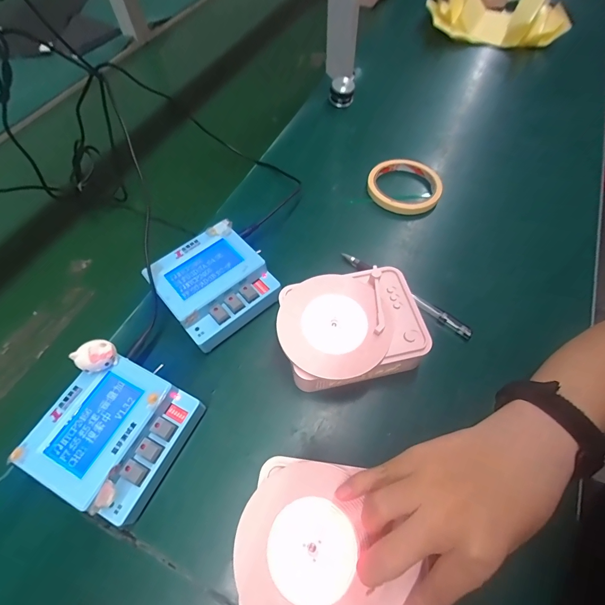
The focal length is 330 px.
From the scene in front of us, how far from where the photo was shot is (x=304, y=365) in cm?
27.7

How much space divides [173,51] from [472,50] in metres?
0.606

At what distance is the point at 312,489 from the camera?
0.236m

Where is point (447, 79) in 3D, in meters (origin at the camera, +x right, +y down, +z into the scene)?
(0.356, -0.548, 0.814)

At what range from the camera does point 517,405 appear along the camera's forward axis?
22.9 cm

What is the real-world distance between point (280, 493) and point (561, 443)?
0.186 m

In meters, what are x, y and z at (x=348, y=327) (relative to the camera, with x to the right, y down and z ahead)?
(0.041, 0.023, 0.296)

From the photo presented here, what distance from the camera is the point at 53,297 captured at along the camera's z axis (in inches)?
15.01

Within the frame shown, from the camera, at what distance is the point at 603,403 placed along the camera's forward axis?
253mm

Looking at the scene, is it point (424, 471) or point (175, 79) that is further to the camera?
point (175, 79)

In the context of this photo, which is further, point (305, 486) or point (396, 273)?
point (396, 273)

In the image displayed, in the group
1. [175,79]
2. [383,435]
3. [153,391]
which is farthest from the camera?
[175,79]

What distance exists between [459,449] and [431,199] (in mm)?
314

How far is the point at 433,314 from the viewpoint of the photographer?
0.350 meters

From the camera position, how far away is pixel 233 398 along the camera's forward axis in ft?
1.036

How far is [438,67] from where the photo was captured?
78.2 cm

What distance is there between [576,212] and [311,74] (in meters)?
0.630

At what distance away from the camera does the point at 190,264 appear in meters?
0.337

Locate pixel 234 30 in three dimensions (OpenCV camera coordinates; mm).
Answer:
(-133, -529, 643)

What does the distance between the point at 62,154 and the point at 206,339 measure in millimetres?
415

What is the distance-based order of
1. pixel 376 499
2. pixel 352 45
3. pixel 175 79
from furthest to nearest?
pixel 175 79, pixel 352 45, pixel 376 499

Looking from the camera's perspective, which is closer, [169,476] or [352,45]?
[169,476]

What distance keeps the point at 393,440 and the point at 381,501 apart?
0.408ft
